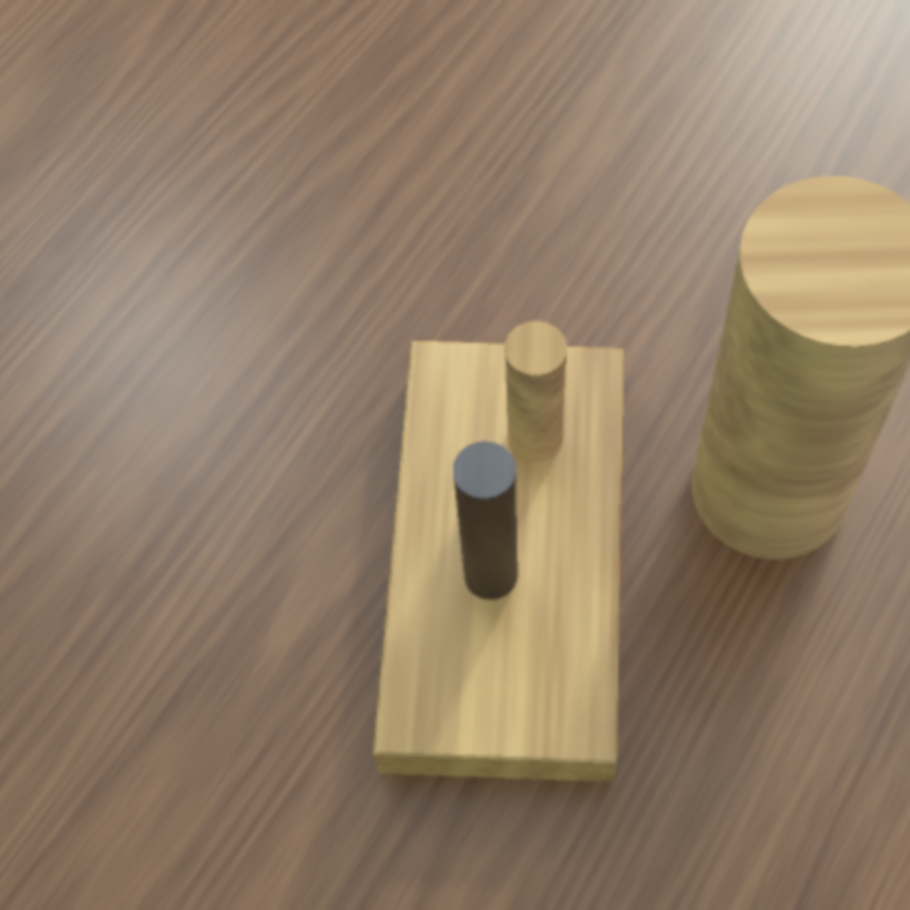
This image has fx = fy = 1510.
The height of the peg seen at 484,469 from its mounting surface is 0.05 m.
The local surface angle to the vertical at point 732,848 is 90°.
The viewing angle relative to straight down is 27°.
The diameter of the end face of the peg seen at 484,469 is 0.01 m.
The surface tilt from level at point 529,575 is 0°.
